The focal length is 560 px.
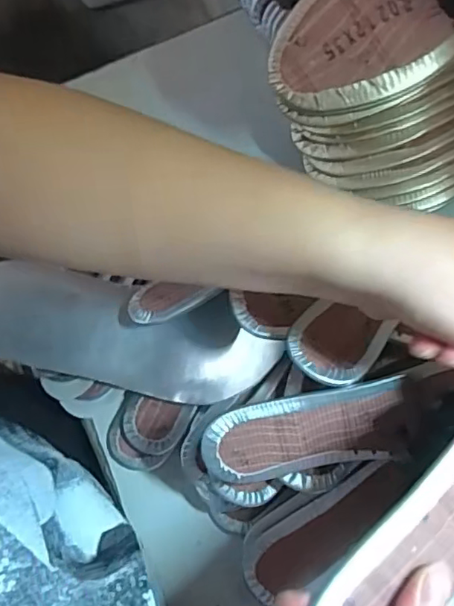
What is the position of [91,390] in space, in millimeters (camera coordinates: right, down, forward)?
(-101, 70, 448)

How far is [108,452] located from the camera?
0.444 meters

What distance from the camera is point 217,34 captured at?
60.1 centimetres

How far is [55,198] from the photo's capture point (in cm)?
27.5

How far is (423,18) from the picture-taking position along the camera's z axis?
0.321m

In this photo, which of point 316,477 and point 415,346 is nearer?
point 415,346

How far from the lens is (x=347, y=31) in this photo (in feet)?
1.082

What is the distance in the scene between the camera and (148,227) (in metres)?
0.264

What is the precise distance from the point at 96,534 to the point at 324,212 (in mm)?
197

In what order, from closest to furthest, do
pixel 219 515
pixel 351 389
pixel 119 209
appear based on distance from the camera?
pixel 119 209, pixel 351 389, pixel 219 515

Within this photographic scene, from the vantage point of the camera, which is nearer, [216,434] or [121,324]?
[216,434]

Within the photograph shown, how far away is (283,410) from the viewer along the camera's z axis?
0.328 meters

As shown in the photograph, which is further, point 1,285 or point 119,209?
point 1,285

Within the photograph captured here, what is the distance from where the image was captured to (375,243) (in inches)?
8.85

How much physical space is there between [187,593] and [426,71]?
383 mm

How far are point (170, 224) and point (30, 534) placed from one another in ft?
0.482

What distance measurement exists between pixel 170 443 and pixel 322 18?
0.300 meters

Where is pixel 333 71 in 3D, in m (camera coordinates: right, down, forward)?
(0.066, -0.135, 0.337)

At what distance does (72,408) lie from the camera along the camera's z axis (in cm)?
45.3

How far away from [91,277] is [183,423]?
134 millimetres

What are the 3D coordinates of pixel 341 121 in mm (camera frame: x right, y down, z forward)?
(85, -127, 402)

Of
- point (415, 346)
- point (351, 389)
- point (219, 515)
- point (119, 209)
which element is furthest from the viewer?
point (219, 515)

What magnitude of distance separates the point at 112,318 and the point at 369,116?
240 mm
